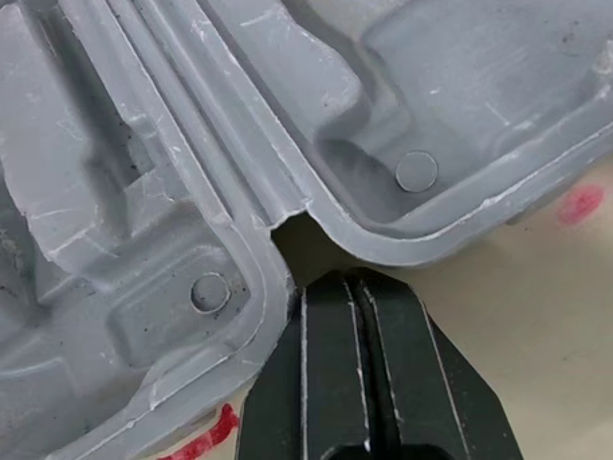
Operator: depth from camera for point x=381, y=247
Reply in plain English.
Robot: Looks like 0.08 m.
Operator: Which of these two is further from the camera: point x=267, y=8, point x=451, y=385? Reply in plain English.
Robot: Point x=267, y=8 is the more distant one.
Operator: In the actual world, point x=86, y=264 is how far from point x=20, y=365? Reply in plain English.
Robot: About 0.03 m apart.
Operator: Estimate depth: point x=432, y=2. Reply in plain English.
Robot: Estimated at 0.11 m.
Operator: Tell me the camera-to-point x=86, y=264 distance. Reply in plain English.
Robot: About 0.10 m from the camera.
